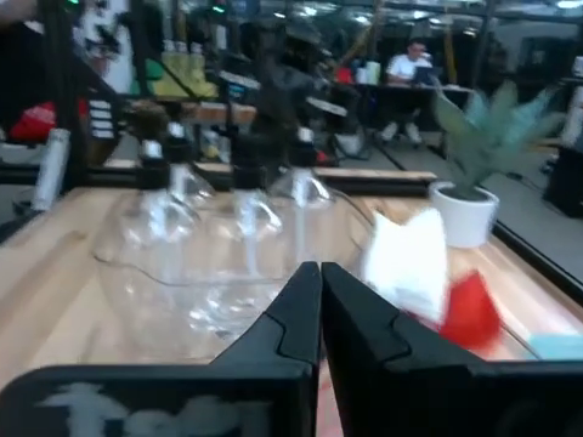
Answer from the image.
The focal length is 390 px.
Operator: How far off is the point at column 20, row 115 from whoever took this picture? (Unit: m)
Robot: 1.939 m.
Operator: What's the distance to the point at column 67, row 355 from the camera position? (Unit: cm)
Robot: 35.0 cm.
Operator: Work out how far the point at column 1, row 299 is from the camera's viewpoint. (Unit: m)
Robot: 0.416 m.
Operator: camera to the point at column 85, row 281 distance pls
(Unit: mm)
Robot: 457 mm.
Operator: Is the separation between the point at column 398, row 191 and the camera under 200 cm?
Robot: Yep.
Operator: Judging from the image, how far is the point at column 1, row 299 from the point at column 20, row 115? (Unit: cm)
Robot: 193.6 cm.
